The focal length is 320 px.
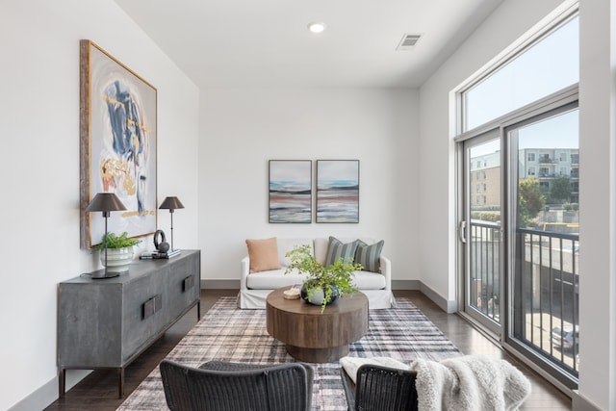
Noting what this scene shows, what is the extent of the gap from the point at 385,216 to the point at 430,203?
0.71 m

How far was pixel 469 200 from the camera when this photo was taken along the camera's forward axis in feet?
12.5

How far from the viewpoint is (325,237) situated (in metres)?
4.88

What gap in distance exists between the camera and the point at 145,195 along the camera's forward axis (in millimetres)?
3238

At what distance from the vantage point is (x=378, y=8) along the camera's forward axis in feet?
9.44

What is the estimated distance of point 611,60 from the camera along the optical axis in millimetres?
1816

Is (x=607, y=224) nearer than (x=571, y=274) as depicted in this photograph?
Yes

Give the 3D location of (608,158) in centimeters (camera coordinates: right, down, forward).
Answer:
(171, -27, 182)

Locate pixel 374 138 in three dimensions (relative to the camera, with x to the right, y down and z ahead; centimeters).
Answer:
(103, -104, 495)

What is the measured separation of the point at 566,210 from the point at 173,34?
3.86 metres

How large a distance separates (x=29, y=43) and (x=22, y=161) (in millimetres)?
718

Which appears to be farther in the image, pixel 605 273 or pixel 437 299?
pixel 437 299

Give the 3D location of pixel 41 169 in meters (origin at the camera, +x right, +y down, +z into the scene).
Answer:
(-1.68, -0.23, 2.03)

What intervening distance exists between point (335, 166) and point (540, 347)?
323 centimetres

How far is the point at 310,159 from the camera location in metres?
4.92

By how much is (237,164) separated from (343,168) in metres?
1.62

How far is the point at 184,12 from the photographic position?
295 cm

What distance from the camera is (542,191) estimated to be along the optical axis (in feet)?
8.38

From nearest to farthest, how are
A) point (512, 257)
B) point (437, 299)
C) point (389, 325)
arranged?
point (512, 257)
point (389, 325)
point (437, 299)

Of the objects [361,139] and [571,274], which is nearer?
[571,274]

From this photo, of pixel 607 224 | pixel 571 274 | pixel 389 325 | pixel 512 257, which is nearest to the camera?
pixel 607 224

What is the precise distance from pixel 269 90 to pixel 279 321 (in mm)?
3565

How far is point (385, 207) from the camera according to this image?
495 centimetres
